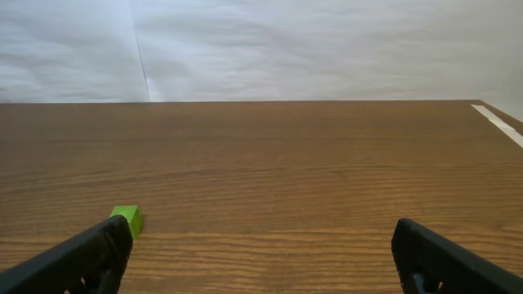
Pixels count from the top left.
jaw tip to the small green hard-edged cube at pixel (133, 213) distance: 9.9 inches
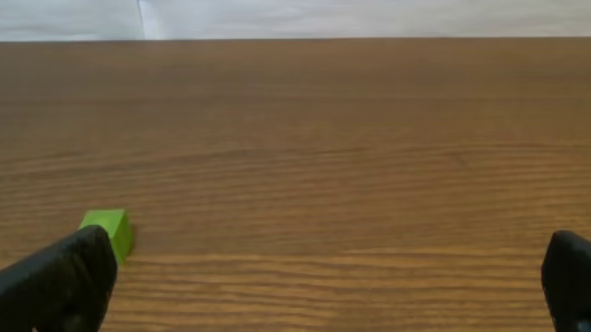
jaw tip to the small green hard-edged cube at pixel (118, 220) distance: 9.9 inches
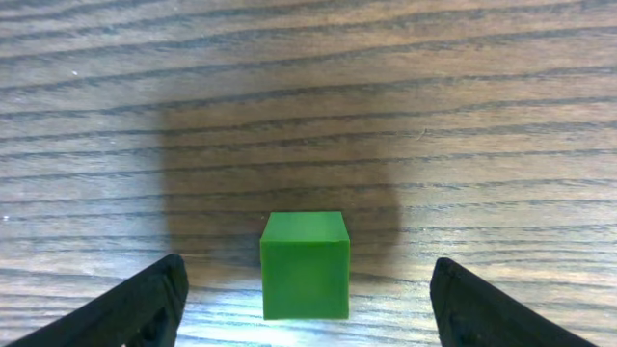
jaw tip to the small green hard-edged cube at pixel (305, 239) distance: 0.5 inches
